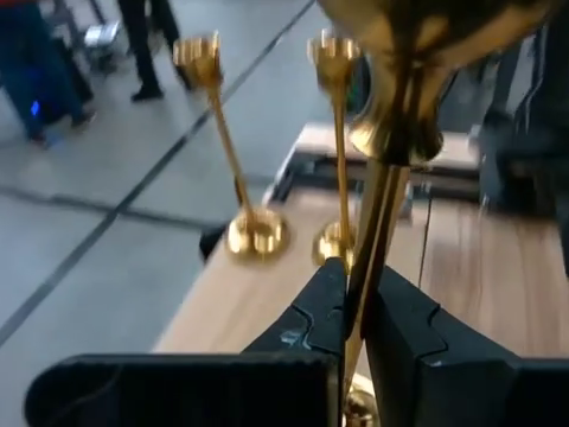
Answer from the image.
[request] Say whether the point at 234,82 is located less than 17ft from the camera that shot this. (yes/no)
[reply] Yes.
[request] How far into the scene is the point at 74,119, counting from the camera? Give it in feet. Leave out the unit.
[reply] 8.5
[request] From where the camera stands, is the point at 122,268 or the point at 268,169 closer?
[reply] point at 122,268
[request] If I'm looking through this camera, how far away is the point at 547,76? Give it in feet. Leave out the unit.
[reply] 1.5
[request] Figure out whether the point at 513,288 or the point at 248,164 is nearer the camera.
[reply] point at 513,288
[request] What's the spatial distance between the point at 74,119 and the point at 234,82? Give it in feet. Leave out the unit.
[reply] 3.5
[request] How far from the point at 268,169 is the point at 513,288? Give it in feet. Leave out the unit.
[reply] 5.3
